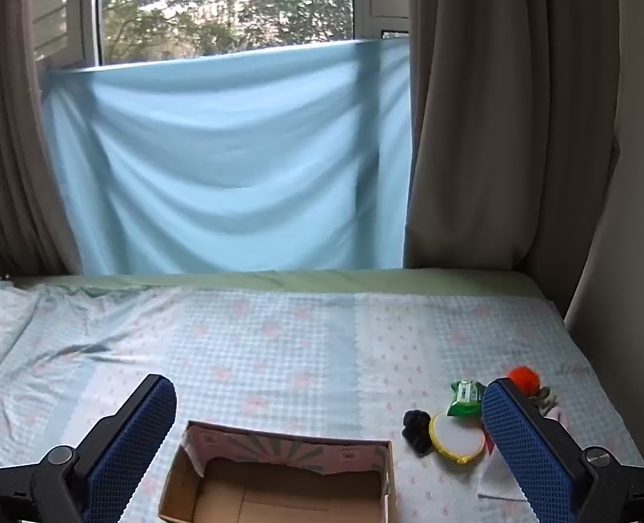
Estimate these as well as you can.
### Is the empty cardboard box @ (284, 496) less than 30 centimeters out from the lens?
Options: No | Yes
No

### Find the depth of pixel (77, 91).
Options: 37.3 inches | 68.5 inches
37.3 inches

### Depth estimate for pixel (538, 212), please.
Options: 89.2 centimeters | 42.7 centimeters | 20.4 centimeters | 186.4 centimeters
89.2 centimeters

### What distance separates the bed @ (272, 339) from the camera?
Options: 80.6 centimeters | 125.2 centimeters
80.6 centimeters

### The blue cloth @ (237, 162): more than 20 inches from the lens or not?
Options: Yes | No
Yes

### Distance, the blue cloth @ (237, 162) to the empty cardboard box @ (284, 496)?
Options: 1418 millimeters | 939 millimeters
939 millimeters

